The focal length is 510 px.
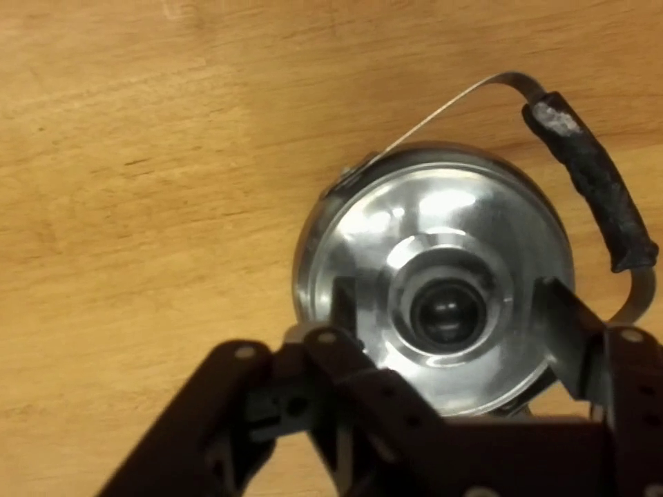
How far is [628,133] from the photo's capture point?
237 millimetres

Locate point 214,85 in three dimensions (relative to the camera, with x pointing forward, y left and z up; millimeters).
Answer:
(248, 56, 78)

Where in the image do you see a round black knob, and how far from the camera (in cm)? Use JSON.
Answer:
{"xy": [447, 316], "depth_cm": 17.1}

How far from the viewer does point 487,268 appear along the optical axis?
17.4 cm

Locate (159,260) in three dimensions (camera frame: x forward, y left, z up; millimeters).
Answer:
(263, 87, -6)

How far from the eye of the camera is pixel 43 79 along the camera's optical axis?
9.95 inches

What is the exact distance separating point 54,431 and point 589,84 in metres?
0.328

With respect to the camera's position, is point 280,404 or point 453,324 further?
point 453,324

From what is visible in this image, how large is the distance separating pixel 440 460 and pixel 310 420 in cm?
4.9

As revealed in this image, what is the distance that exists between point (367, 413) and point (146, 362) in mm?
213

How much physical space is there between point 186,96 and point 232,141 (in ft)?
0.098

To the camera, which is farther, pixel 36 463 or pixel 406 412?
pixel 36 463

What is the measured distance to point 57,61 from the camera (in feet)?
0.824

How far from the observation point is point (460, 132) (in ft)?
0.797

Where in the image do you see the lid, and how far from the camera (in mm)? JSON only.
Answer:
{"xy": [449, 241], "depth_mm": 174}

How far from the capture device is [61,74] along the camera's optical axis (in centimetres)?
25.2

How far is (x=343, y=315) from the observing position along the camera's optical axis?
138mm

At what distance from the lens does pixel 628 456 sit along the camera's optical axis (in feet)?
0.243

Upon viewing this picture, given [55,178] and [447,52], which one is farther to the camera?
[55,178]
